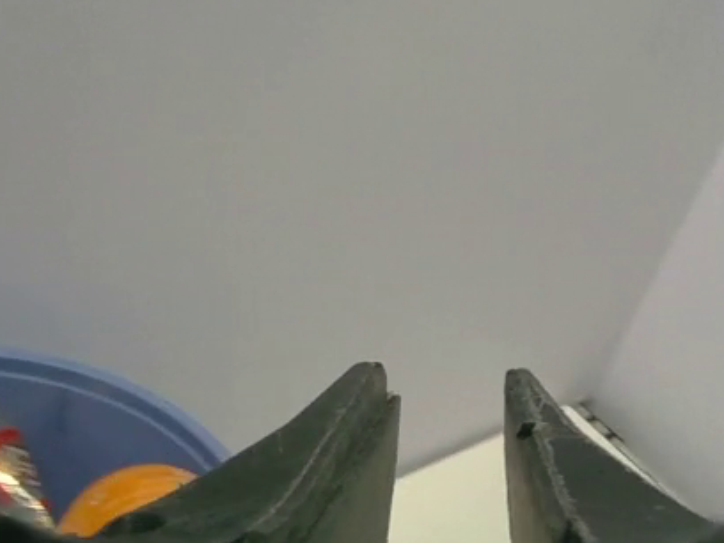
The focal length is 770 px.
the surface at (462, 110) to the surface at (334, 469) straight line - 41.4cm
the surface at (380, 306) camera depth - 55.1cm
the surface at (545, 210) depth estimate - 60.2cm
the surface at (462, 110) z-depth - 48.2cm
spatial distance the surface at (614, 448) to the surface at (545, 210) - 35.6cm
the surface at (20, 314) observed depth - 39.1cm
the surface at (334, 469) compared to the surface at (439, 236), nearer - the surface at (334, 469)
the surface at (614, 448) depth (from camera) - 82.1cm
